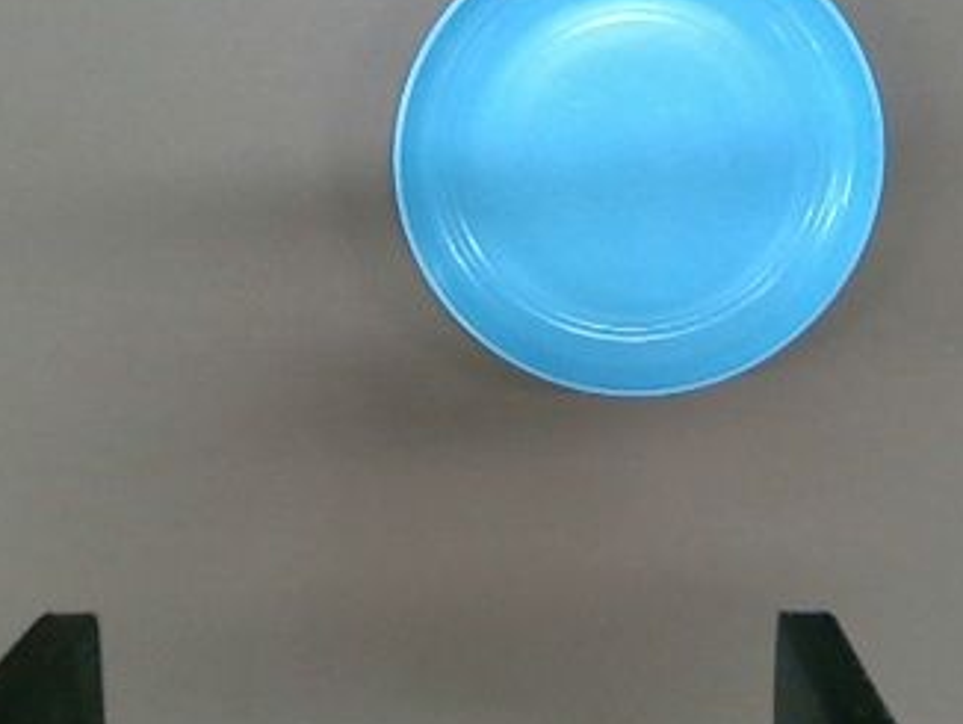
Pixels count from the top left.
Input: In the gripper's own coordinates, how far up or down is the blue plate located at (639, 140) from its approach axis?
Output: The gripper should go 6 centimeters up.
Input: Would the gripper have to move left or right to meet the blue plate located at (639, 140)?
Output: For the blue plate located at (639, 140), it's right.
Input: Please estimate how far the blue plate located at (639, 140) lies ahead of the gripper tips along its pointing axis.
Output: Around 32 centimeters forward.
